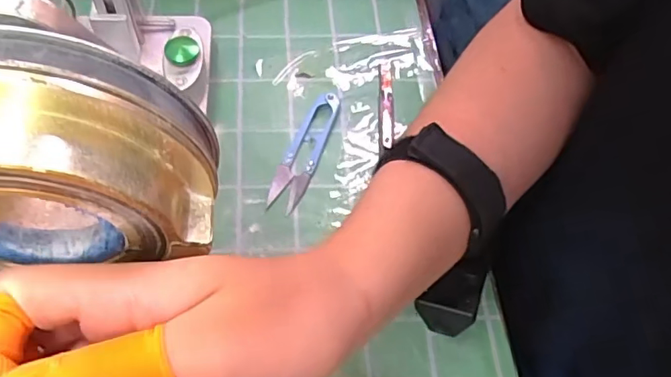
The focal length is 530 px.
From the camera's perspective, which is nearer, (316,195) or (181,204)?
(181,204)

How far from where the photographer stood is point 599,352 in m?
0.313

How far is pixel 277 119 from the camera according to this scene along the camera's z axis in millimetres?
393

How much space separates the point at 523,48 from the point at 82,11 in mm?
325

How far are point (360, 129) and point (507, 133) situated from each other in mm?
137

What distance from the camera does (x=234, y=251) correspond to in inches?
13.30

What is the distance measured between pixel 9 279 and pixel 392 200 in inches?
6.09

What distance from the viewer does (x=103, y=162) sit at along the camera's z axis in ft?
0.512

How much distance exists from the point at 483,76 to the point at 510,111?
25mm

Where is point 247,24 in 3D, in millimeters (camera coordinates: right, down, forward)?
(-75, -137, 436)

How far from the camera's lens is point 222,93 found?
0.402 m

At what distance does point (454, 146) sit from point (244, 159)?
0.549ft

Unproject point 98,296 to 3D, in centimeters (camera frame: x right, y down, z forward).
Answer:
(-7.9, 3.6, 16.8)

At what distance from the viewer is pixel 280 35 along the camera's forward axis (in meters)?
0.438

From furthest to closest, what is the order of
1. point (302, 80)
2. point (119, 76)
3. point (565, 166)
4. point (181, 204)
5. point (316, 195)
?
point (302, 80), point (316, 195), point (565, 166), point (181, 204), point (119, 76)

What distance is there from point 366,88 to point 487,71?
0.134 m

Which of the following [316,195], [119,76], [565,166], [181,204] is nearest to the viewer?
[119,76]

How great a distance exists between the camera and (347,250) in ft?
0.709

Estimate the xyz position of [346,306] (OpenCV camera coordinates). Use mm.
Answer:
(3, 43, 192)

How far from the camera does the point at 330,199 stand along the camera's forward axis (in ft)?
1.202

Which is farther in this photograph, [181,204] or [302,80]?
[302,80]

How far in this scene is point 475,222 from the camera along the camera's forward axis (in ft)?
0.871
